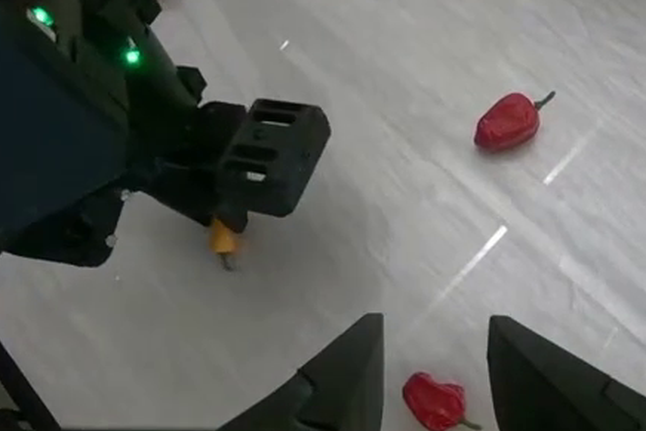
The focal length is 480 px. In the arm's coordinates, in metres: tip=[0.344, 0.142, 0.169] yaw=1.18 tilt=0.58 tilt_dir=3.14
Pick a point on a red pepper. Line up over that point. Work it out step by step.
Red pepper: at (433, 399)
Where the gripper would land: (484, 331)
Offset right in the image ~ -0.026 m
Offset up in the image ~ -0.036 m
Image right, in the arm's axes = (cos(yaw), sin(yaw)) = (cos(1.18), sin(1.18)) = (0.381, 0.925)
Image up, in the arm's axes = (-sin(yaw), cos(yaw)) = (-0.925, 0.381)
Move = offset right * image right + offset up * image up = -0.026 * (0.381, 0.925) + (-0.036) * (-0.925, 0.381) = (0.023, -0.038) m
Target = tip + move = (0.344, 0.142) + (0.023, -0.038) = (0.367, 0.104) m
Distance to move = sqrt(0.023**2 + (-0.038)**2) = 0.044 m
Lined up already (within 0.02 m)? 0.044 >= 0.02, so no
